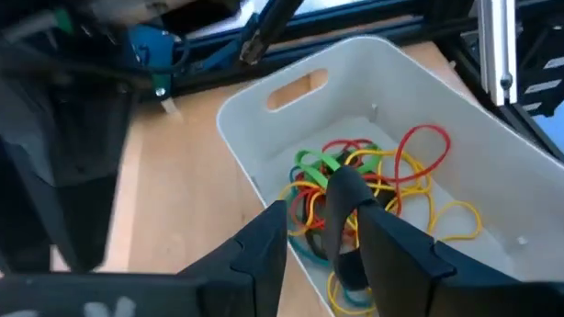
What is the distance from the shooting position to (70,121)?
0.103m

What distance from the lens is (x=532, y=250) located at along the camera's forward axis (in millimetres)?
176

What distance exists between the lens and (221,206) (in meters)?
0.247

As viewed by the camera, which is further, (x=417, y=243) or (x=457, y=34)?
(x=457, y=34)

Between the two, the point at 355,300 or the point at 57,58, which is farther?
the point at 355,300

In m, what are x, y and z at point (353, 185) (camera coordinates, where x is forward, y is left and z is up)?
(0.114, -0.027, -0.010)

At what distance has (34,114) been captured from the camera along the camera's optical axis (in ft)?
0.298

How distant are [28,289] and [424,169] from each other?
242 millimetres

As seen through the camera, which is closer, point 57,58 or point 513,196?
point 57,58

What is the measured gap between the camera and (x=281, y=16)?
0.263 m

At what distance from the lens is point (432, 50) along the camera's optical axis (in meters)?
0.315

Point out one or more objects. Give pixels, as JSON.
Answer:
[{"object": "dark band", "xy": [344, 208]}]

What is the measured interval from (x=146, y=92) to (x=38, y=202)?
0.230 meters

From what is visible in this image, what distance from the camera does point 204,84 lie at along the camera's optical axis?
323 mm

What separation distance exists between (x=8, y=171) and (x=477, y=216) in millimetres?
265

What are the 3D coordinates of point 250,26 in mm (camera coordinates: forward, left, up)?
(280, 30, 124)

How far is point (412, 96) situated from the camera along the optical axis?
209 millimetres

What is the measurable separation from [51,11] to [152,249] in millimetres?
188
